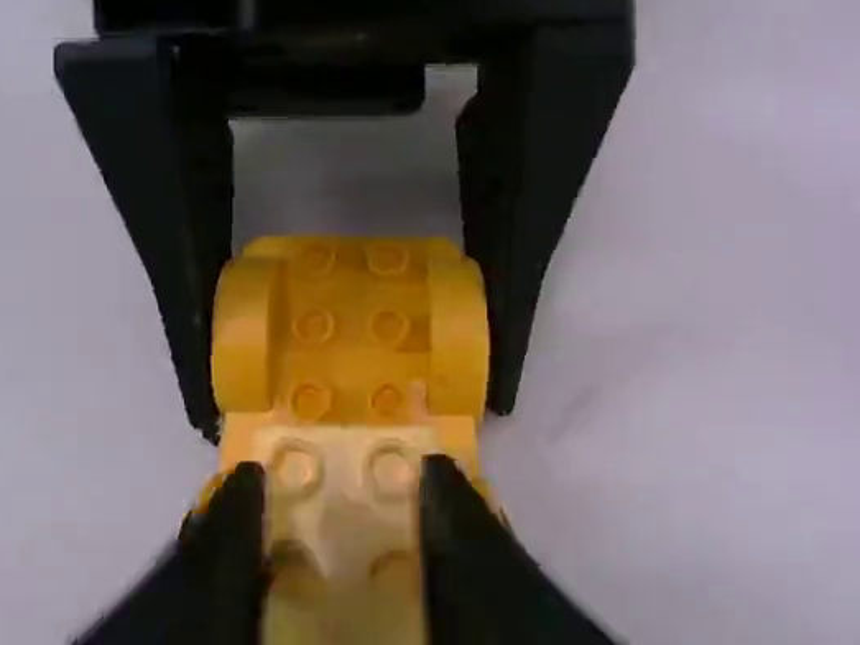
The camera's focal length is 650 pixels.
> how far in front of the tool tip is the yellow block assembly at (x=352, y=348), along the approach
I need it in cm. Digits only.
3.3
